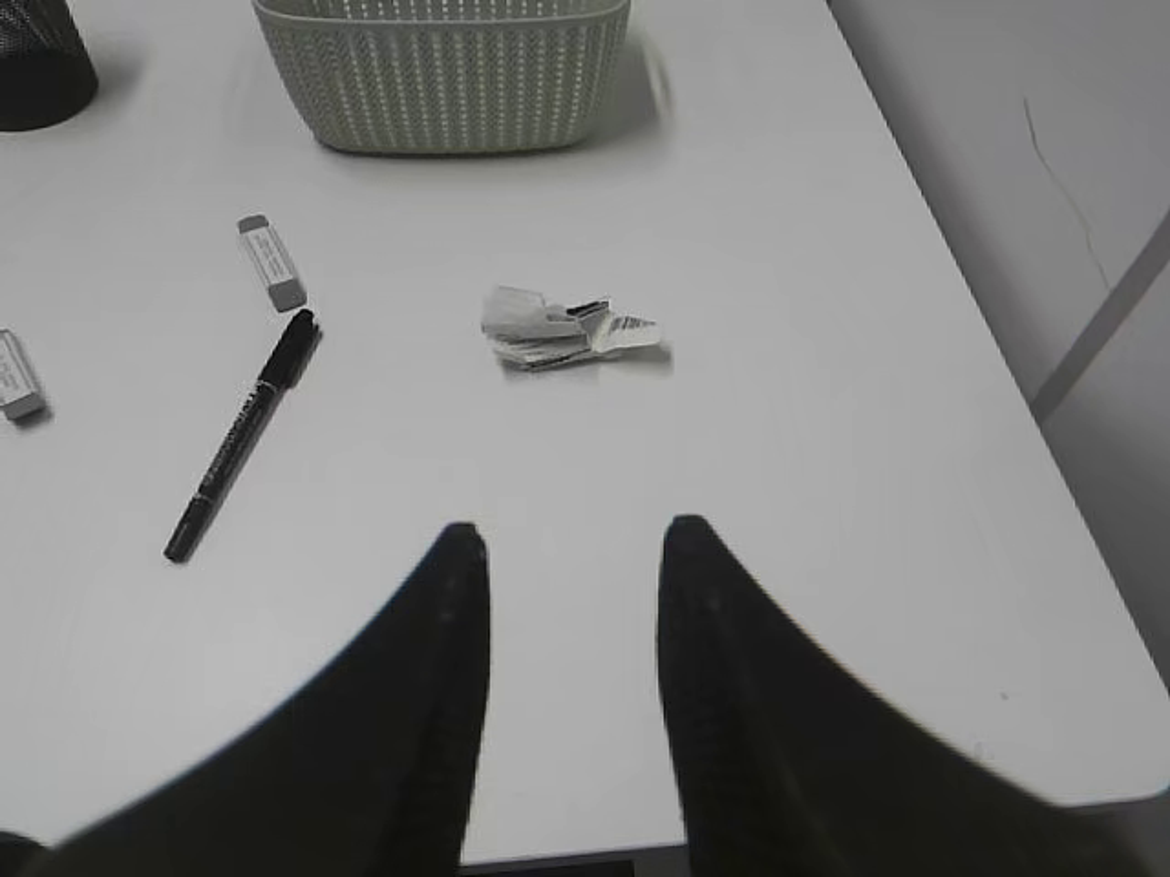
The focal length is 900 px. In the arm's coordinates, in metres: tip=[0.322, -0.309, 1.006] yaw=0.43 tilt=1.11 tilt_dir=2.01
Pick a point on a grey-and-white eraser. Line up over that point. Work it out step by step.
Grey-and-white eraser: at (262, 242)
Going straight down, the gripper lands: below the image
Error right in the image ≈ -0.155 m
Error up in the image ≈ 0.293 m
Image right, in the arm's axes = (cos(yaw), sin(yaw)) = (cos(0.43), sin(0.43)) = (0.909, 0.417)
Image up, in the arm's axes = (-sin(yaw), cos(yaw)) = (-0.417, 0.909)
Move = error right × image right + error up × image up = -0.155 × (0.909, 0.417) + 0.293 × (-0.417, 0.909) = (-0.263, 0.202) m
New position = tip + move = (0.322, -0.309) + (-0.263, 0.202) = (0.059, -0.107) m
Length of the move = √((-0.263)² + 0.202²) = 0.332 m
Already lined up (within 0.02 m)? 0.332 ≥ 0.02, so no
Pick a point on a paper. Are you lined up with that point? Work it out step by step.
Paper: at (534, 333)
Going straight down, the gripper lands: below the image
Error right in the image ≈ -0.018 m
Error up in the image ≈ 0.232 m
Image right, in the arm's axes = (cos(yaw), sin(yaw)) = (cos(0.43), sin(0.43)) = (0.909, 0.417)
Image up, in the arm's axes = (-sin(yaw), cos(yaw)) = (-0.417, 0.909)
Move = error right × image right + error up × image up = -0.018 × (0.909, 0.417) + 0.232 × (-0.417, 0.909) = (-0.113, 0.203) m
New position = tip + move = (0.322, -0.309) + (-0.113, 0.203) = (0.209, -0.106) m
Length of the move = √((-0.113)² + 0.203²) = 0.232 m
Lined up (within 0.02 m)? 0.232 ≥ 0.02, so no
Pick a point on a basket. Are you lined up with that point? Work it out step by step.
Basket: at (384, 73)
Going straight down, the gripper lands: below the image
Error right in the image ≈ -0.094 m
Error up in the image ≈ 0.366 m
Image right, in the arm's axes = (cos(yaw), sin(yaw)) = (cos(0.43), sin(0.43)) = (0.909, 0.417)
Image up, in the arm's axes = (-sin(yaw), cos(yaw)) = (-0.417, 0.909)
Move = error right × image right + error up × image up = -0.094 × (0.909, 0.417) + 0.366 × (-0.417, 0.909) = (-0.238, 0.293) m
New position = tip + move = (0.322, -0.309) + (-0.238, 0.293) = (0.084, -0.016) m
Length of the move = √((-0.238)² + 0.293²) = 0.377 m
Lined up (within 0.02 m)? 0.377 ≥ 0.02, so no
